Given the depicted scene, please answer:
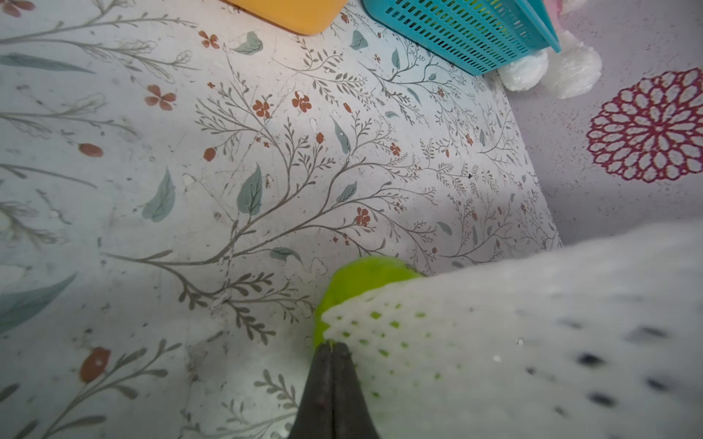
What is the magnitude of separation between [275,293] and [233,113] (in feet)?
0.347

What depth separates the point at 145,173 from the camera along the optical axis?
0.119 metres

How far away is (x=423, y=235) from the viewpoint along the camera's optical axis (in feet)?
0.756

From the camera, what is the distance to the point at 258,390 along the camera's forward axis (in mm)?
123

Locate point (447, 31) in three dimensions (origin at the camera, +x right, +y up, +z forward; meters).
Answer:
(0.139, 0.214, 0.301)

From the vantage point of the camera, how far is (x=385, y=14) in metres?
0.268

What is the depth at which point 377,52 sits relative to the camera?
26.7 centimetres

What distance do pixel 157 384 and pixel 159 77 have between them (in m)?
0.142

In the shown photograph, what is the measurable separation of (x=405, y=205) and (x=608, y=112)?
515mm

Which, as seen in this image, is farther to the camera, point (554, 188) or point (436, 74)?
point (554, 188)

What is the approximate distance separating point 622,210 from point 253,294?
0.658 metres

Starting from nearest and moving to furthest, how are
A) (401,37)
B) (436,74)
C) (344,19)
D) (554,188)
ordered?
(344,19) < (401,37) < (436,74) < (554,188)

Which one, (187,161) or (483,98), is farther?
(483,98)

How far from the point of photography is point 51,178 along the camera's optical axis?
10.0 centimetres

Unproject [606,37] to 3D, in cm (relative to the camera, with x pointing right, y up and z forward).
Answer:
(48.7, 30.1, 43.9)

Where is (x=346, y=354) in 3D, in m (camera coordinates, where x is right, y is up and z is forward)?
(0.004, -0.044, 0.084)

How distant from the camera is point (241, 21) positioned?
0.570 ft

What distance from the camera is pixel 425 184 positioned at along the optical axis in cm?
25.5

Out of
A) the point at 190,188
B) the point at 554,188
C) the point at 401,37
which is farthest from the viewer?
the point at 554,188

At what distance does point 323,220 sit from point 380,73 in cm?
17.9

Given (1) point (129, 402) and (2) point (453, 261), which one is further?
(2) point (453, 261)

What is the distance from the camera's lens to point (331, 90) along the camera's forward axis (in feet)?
0.686

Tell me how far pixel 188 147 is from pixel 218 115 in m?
0.028
